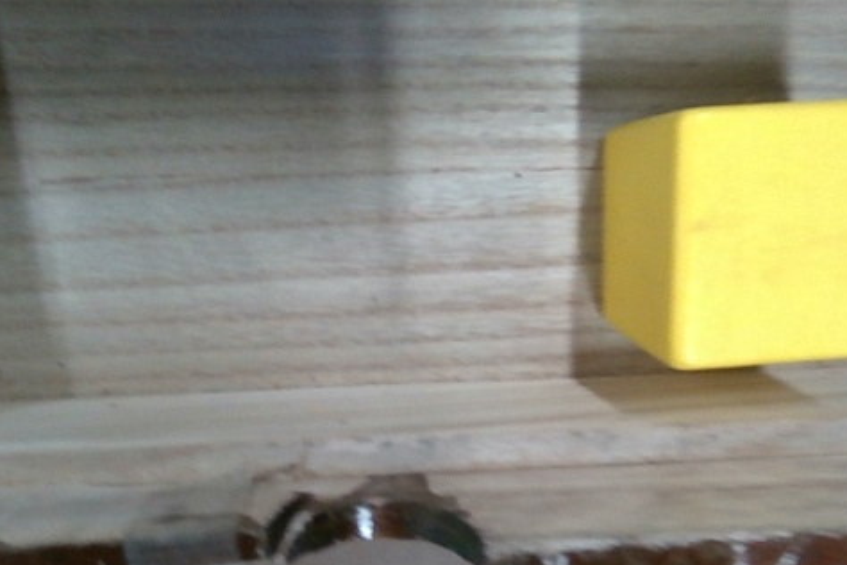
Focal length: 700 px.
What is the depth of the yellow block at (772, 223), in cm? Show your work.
True span ~ 4.9 cm
Endpoints: (766, 104), (781, 361)
Span in pixels = sqrt((781 - 766)**2 + (361 - 104)**2) = 257 px
Depth = focal length * true span / span in pixels = 700 * 4.9 / 257 = 13.3 cm
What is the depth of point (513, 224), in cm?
17.9
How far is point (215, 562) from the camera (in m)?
0.127
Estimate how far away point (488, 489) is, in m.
0.146
